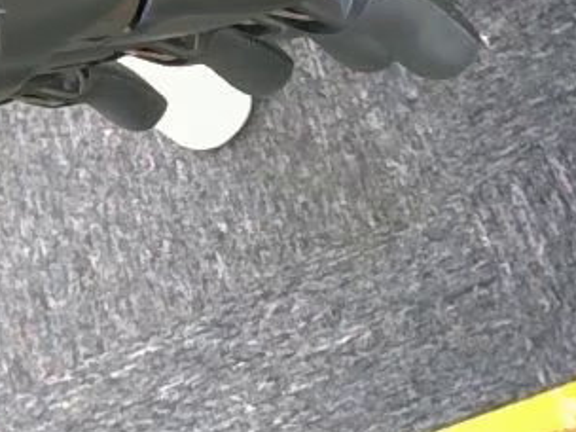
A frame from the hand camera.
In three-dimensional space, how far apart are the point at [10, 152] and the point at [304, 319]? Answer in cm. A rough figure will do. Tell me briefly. Measured in 3D, the distance from the point at [10, 152] to the point at [304, 319] is 42 centimetres.
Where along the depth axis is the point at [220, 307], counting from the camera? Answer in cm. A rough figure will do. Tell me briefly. The point at [220, 307] appears at a camera distance of 75 centimetres.
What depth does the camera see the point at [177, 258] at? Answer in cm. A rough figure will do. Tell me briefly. From where the picture was taken, the point at [177, 258] is about 78 centimetres away.
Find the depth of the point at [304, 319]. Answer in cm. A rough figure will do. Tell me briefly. The point at [304, 319] sits 71 centimetres from the camera.
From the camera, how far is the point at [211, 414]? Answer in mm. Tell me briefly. Measured from the camera, the point at [211, 414] is 718 millimetres away.
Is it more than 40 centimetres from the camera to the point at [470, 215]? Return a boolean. true
